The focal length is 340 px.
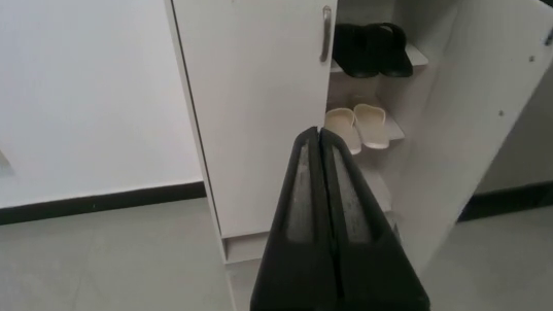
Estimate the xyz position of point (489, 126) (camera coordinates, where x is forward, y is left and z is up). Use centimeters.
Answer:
(54.5, -35.3, 4.9)

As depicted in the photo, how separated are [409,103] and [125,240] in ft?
2.831

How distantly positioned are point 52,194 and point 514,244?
1377mm

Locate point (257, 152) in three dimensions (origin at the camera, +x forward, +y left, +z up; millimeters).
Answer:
(665, 36, 5)

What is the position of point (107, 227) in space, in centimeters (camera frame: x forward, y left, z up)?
(103.2, 50.4, -21.4)

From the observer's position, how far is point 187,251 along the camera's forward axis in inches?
38.39

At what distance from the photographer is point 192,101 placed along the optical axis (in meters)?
0.550

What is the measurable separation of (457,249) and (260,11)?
891mm

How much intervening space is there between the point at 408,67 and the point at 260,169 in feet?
1.154

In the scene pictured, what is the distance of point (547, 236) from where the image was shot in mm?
1009

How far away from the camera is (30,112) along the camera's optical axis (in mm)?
828

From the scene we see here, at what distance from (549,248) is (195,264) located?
1.049 meters

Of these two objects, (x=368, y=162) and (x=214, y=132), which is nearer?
(x=214, y=132)

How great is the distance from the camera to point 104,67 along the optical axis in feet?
2.570

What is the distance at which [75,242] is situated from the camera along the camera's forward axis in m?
0.996

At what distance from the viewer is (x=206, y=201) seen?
1.097m

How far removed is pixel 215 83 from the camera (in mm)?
544

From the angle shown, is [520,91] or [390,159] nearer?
[520,91]

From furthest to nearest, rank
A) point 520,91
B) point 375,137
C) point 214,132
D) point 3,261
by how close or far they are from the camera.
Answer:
point 3,261, point 375,137, point 214,132, point 520,91

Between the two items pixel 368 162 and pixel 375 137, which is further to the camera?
pixel 368 162

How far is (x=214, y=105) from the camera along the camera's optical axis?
1.871 feet

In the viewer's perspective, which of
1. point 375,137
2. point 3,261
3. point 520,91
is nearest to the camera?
point 520,91

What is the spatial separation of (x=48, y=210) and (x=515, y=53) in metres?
1.209
